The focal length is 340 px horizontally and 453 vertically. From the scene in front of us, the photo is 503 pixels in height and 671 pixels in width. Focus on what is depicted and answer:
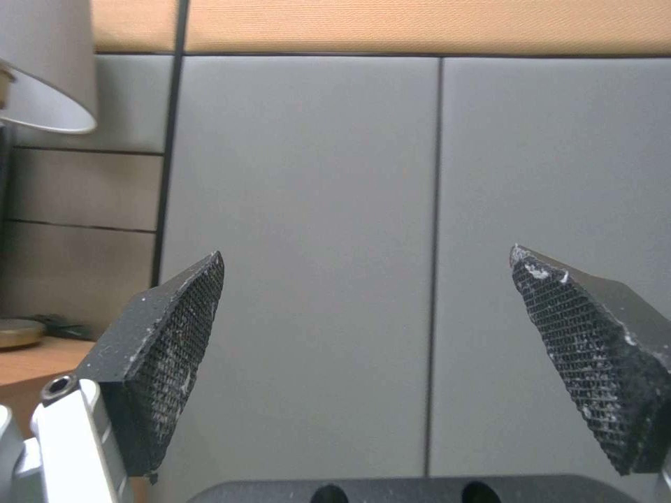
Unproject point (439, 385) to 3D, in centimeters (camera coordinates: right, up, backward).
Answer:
(16.6, -16.5, -54.6)

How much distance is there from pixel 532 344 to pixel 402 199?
27.2 cm

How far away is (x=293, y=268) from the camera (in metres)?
0.608

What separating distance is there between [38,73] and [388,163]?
582mm

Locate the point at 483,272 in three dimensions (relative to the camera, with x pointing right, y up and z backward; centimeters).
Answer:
(24.3, -2.7, -56.1)

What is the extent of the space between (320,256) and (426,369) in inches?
8.99

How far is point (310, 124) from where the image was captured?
627mm

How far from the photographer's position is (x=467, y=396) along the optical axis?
0.537 meters

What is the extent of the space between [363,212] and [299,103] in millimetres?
196

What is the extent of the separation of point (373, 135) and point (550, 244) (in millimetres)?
324

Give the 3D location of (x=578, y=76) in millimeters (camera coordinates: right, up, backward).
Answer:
(410, 221, -570)

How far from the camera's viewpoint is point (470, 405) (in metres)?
0.534

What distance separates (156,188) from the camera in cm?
67.8

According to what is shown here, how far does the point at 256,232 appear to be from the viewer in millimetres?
624

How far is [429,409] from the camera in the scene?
543 millimetres

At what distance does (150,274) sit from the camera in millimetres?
663

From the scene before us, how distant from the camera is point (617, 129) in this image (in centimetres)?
55.4

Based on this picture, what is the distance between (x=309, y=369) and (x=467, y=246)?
30.9cm
